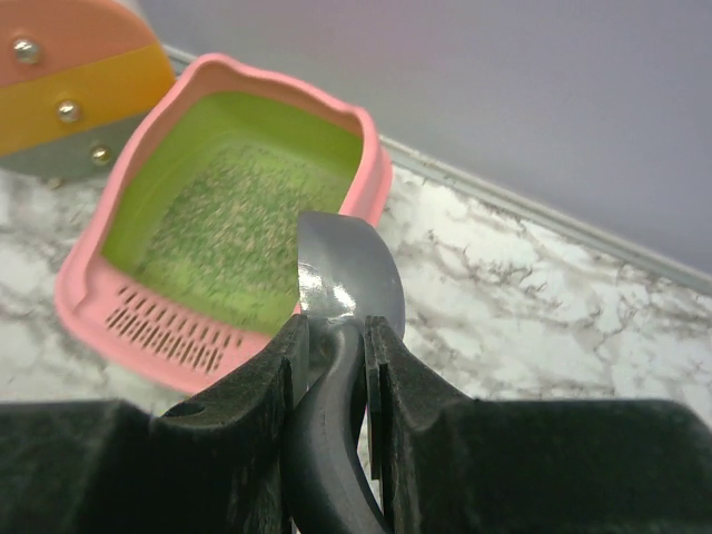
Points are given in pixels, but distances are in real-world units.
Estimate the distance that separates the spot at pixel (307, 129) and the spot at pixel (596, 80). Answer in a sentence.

Going straight from the spot at pixel (307, 129) to the spot at pixel (596, 80) covers 33.7 cm.

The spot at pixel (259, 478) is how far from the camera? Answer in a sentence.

From the lens, the spot at pixel (259, 478) is about 6.9 cm away.

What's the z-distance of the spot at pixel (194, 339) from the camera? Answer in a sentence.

The camera is separated from the spot at pixel (194, 339) by 42.9 cm.

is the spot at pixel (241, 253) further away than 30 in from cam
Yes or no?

no

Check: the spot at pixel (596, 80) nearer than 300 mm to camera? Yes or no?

no

